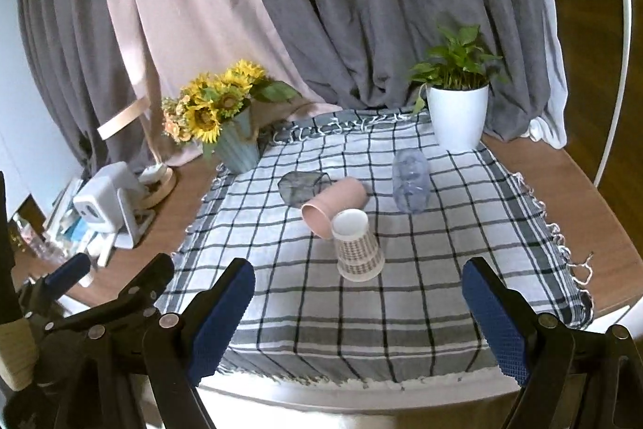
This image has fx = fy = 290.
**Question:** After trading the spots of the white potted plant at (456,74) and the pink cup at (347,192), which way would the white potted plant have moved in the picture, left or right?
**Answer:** left

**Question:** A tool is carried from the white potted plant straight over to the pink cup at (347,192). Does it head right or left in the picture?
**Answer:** left

